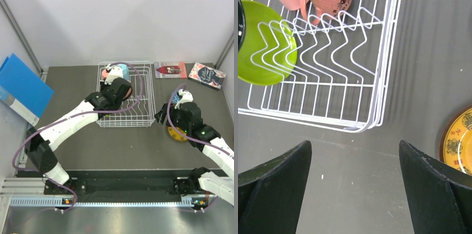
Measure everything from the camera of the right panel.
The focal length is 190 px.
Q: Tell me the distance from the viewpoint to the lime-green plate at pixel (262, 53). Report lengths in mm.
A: 371
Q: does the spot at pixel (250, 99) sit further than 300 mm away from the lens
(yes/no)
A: Yes.
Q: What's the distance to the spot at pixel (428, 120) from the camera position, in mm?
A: 289
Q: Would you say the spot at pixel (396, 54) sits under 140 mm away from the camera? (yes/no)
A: No.
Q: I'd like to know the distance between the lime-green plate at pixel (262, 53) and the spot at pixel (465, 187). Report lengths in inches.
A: 15.8
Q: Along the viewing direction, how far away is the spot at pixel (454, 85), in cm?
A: 28.0
